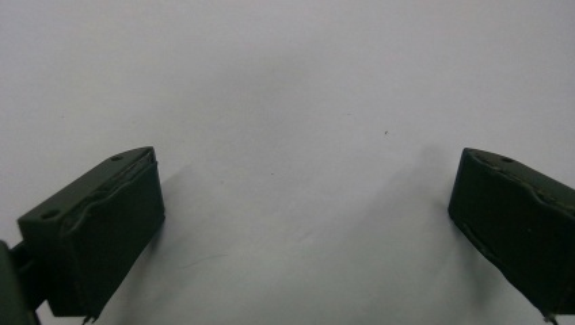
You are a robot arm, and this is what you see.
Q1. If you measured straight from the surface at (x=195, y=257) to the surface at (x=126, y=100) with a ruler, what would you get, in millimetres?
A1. About 66 millimetres.

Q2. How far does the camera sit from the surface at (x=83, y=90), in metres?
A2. About 0.112 metres.

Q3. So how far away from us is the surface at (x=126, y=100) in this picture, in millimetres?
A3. About 111 millimetres.

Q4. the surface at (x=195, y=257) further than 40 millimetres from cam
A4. Yes.

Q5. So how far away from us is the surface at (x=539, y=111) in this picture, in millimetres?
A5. About 113 millimetres.

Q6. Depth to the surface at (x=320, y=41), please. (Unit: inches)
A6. About 4.9 inches.

